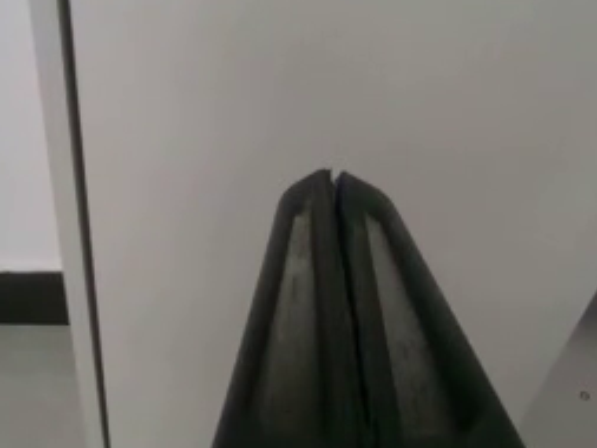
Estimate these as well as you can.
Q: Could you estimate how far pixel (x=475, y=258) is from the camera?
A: About 14.0 inches from the camera.
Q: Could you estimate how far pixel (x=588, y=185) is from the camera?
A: About 13.1 inches from the camera.
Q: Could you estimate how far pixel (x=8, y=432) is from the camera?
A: About 26.9 inches from the camera.
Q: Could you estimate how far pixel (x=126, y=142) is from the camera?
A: About 11.0 inches from the camera.
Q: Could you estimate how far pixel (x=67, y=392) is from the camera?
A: About 28.2 inches from the camera.
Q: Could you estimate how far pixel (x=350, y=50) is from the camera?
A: About 10.6 inches from the camera.
